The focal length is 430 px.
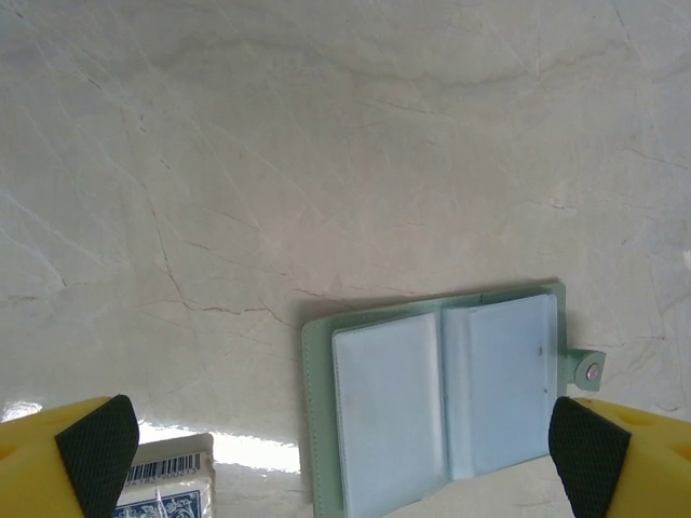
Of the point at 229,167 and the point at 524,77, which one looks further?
the point at 524,77

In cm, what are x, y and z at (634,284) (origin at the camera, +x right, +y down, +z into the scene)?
(18.6, 1.5, 26.5)

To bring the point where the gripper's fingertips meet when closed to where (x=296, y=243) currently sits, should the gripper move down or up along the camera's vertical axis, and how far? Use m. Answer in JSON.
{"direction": "up", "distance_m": 0.043}

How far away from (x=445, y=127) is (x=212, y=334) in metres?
0.15

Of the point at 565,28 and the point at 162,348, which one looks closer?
the point at 162,348

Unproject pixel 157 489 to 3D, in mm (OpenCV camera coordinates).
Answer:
(-73, 92, 168)

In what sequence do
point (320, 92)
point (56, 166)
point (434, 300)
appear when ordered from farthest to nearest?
1. point (434, 300)
2. point (320, 92)
3. point (56, 166)

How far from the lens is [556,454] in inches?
3.55

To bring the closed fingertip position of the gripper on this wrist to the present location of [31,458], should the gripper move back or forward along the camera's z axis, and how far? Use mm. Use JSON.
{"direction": "back", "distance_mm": 28}

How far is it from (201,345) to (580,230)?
0.716 feet

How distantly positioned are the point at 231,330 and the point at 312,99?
4.36 inches

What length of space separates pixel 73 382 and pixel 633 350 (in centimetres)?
31.3

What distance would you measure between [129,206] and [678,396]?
35.7 cm

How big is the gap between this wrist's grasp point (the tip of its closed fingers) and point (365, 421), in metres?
0.12

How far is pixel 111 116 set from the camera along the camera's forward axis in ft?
0.55

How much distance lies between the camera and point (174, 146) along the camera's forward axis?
0.18m

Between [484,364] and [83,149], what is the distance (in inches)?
8.30

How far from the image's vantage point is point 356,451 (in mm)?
203

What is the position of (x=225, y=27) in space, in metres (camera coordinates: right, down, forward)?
(-0.048, -0.099, 0.178)

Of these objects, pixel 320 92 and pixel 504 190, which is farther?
pixel 504 190

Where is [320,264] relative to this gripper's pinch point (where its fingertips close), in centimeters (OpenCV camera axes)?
(-1.0, -3.3, 10.8)

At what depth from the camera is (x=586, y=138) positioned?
24.3 cm

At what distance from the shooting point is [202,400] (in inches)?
7.45

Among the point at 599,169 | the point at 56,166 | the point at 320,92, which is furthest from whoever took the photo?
the point at 599,169

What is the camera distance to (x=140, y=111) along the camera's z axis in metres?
0.17

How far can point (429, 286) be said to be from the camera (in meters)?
0.22

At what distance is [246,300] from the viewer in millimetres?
191
